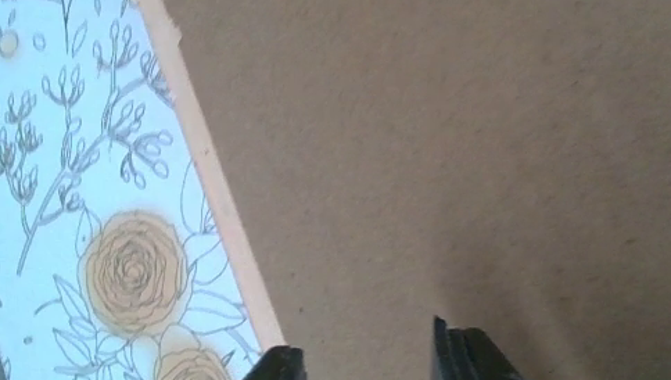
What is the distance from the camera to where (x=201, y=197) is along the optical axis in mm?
182

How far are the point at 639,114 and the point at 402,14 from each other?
58mm

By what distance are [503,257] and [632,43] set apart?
54mm

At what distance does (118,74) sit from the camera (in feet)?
0.636

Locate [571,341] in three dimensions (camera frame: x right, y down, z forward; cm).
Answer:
(5.1, 3.2, 12.7)

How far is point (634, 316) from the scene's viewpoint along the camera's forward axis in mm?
123

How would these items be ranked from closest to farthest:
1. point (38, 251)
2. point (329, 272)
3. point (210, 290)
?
point (329, 272)
point (210, 290)
point (38, 251)

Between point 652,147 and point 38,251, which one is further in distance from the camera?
point 38,251

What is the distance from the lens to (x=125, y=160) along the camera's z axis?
19.1 centimetres

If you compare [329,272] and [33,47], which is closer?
[329,272]

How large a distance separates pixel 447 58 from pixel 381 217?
0.131ft

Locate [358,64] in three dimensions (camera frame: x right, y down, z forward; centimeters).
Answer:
(0.6, -3.1, 14.4)

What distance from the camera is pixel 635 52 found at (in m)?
0.125

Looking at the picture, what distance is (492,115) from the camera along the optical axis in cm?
13.4

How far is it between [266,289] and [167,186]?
0.057 m

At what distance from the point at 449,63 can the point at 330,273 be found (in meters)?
0.057

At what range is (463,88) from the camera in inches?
5.36

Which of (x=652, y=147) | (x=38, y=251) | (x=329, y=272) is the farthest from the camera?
(x=38, y=251)

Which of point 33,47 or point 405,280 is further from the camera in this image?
point 33,47

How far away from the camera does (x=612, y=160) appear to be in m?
0.126

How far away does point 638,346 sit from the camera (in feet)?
0.403

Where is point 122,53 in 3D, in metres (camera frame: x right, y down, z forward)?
(-0.069, -0.045, 0.194)
